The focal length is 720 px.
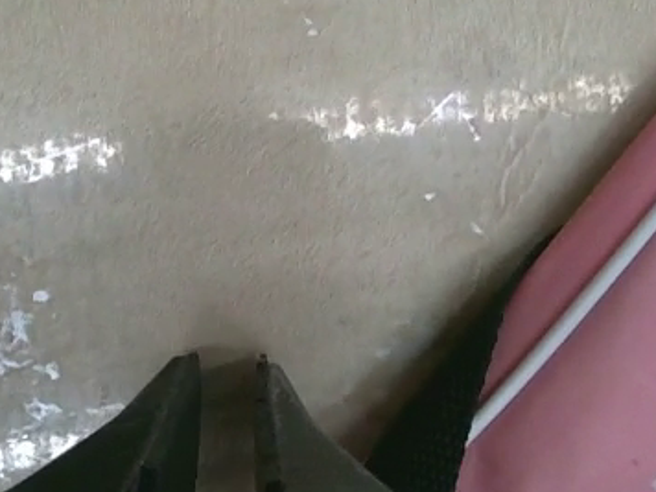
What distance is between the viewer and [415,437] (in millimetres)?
147

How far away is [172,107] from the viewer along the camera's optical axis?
143 mm

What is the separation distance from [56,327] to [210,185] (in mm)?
44

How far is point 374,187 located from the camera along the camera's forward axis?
149mm

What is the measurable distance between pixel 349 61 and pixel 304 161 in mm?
22

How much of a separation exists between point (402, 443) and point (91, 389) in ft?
0.216

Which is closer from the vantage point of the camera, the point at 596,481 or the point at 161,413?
the point at 161,413

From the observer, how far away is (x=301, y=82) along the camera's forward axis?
14.5 centimetres

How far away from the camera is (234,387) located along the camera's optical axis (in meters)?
0.150

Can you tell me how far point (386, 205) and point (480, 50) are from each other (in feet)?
0.119

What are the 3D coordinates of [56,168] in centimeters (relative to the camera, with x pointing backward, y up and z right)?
(-14.2, 1.6, -5.5)

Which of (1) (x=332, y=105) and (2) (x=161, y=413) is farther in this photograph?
(1) (x=332, y=105)

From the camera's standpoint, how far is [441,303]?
153 millimetres

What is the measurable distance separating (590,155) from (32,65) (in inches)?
4.52

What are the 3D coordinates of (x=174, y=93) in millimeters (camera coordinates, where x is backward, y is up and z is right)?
(-143, 31, -31)

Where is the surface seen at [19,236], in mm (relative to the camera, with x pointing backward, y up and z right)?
(-142, 2, -63)

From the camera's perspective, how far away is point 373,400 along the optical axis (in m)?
0.153

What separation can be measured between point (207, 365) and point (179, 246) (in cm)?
2.6

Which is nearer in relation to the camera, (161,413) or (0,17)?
(161,413)

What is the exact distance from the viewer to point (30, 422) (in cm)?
14.6

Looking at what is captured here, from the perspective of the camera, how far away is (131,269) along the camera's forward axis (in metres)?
0.145
